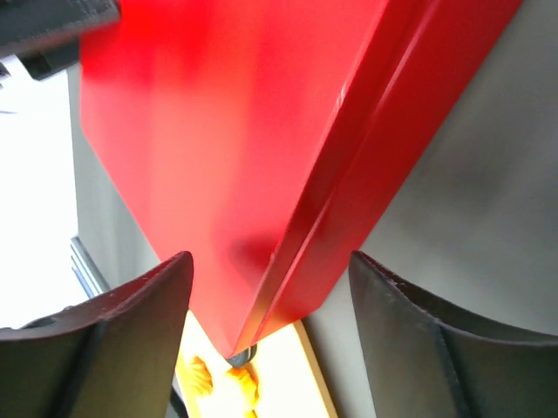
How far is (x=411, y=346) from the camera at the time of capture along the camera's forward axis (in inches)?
3.24

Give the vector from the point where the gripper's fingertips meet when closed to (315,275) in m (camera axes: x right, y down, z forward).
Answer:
(0.021, 0.011, 0.018)

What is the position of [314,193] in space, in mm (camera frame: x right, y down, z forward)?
(12, -6, 116)

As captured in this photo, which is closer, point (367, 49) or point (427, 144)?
point (367, 49)

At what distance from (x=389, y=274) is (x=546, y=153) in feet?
0.232

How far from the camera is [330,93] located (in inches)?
3.86

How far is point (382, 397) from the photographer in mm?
104

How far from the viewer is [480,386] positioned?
57 millimetres

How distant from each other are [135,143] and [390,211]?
154mm

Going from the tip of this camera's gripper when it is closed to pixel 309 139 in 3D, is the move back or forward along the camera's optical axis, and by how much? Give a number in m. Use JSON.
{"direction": "back", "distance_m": 0.043}

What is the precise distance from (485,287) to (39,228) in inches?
30.15

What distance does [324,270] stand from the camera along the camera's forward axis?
17.2cm

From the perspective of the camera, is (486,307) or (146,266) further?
(146,266)

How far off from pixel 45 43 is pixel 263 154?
0.153 meters

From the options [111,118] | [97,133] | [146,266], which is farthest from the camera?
[146,266]

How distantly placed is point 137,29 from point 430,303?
0.193 meters

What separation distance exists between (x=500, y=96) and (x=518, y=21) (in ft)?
0.081

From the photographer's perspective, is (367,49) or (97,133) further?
(97,133)

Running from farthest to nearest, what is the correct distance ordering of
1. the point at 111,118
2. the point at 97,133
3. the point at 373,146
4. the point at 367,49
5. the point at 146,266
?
the point at 146,266 → the point at 97,133 → the point at 111,118 → the point at 373,146 → the point at 367,49

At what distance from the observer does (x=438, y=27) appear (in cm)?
9.8

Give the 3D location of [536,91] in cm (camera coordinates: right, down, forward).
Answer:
(9.0, -4.2, 11.8)

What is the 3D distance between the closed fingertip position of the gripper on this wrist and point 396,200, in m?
0.067

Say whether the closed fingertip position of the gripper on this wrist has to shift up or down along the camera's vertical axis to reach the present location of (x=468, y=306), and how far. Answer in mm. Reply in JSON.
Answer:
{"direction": "down", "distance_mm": 21}

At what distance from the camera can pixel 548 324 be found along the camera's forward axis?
0.127 metres

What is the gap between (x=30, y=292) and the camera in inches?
28.02

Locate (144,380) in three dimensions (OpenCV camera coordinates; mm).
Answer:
(-37, 47, 93)

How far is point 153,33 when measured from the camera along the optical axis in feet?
0.559
